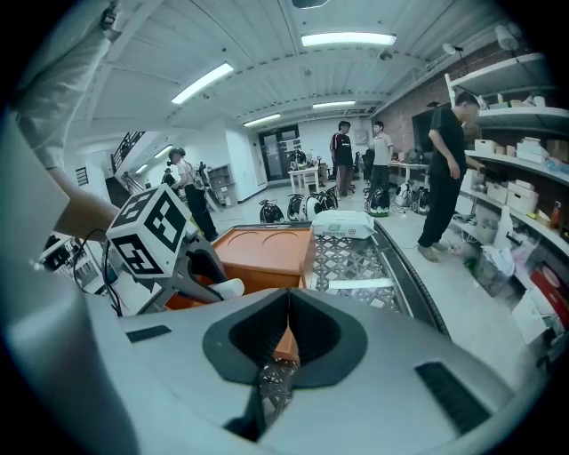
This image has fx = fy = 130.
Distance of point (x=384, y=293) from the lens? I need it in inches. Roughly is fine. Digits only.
8

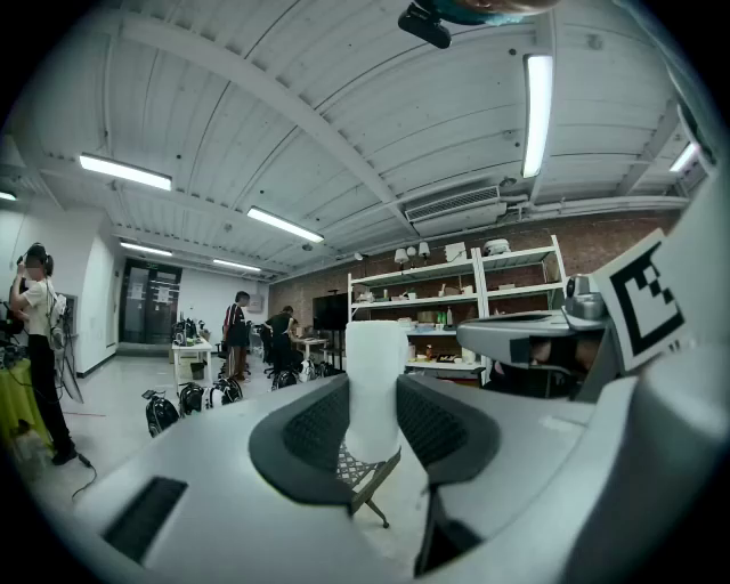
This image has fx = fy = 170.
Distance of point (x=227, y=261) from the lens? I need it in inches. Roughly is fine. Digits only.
137

